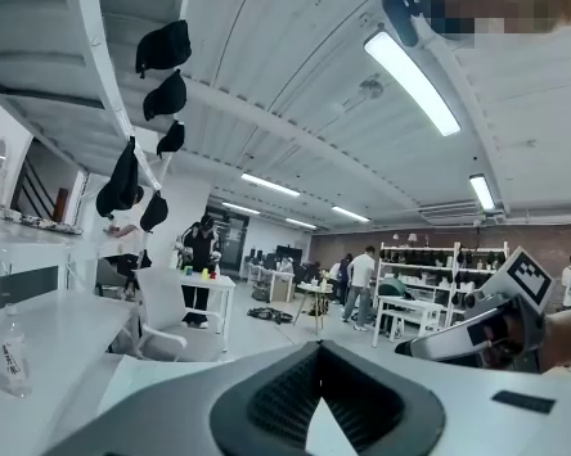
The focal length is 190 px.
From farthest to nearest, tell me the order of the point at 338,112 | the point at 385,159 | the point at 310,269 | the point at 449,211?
the point at 310,269 → the point at 449,211 → the point at 385,159 → the point at 338,112

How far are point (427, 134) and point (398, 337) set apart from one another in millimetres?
3219

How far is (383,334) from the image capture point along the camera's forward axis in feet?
9.173

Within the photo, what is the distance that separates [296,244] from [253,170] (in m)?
2.145

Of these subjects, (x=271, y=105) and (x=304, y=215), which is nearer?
(x=271, y=105)

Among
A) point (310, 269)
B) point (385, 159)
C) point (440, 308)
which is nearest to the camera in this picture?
point (440, 308)

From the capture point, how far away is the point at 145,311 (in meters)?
0.982

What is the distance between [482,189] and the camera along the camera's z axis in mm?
1857

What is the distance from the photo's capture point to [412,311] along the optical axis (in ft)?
8.018

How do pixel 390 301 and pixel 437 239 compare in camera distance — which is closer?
pixel 390 301

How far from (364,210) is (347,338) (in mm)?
3036

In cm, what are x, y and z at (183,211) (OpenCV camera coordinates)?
(-253.9, -43.1, 466.3)

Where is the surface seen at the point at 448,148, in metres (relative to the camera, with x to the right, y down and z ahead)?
(2.111, -1.122, 1.958)

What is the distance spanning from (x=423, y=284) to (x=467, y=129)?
316.6cm

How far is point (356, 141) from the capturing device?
251.5 cm

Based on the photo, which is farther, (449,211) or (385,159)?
(449,211)

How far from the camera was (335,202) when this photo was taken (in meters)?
4.545

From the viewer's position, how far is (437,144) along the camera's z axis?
1977mm

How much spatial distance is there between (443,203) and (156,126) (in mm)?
4749

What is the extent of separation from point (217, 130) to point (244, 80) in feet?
3.966

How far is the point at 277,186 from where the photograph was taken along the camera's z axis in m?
3.657

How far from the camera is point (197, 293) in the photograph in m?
2.396

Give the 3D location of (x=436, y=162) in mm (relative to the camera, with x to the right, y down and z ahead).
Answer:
(2208, -1034, 2310)
